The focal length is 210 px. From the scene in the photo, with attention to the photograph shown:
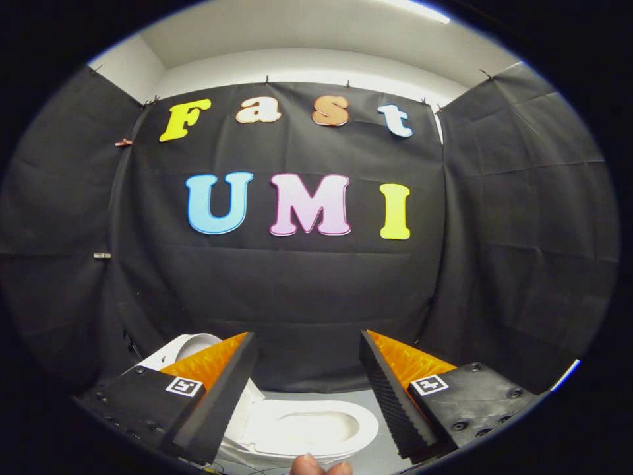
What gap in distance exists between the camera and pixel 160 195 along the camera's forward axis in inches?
32.38

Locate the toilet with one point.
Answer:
[305,428]

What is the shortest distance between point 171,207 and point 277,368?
1086 mm

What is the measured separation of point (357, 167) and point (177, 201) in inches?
34.77

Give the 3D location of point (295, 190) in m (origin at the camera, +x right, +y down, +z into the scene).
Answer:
(-0.094, -0.240, 0.918)

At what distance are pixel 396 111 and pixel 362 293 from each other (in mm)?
1197

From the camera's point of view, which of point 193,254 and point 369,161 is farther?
point 369,161

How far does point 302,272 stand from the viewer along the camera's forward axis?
905 mm

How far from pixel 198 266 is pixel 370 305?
0.833 m

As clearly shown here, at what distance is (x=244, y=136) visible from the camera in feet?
2.958

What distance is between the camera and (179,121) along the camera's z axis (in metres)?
0.835

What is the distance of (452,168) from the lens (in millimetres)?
940

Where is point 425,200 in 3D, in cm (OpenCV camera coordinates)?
(56.3, -21.8, 97.9)

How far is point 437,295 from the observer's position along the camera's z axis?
38.21 inches

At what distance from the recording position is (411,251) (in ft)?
3.159

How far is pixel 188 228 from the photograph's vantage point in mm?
847
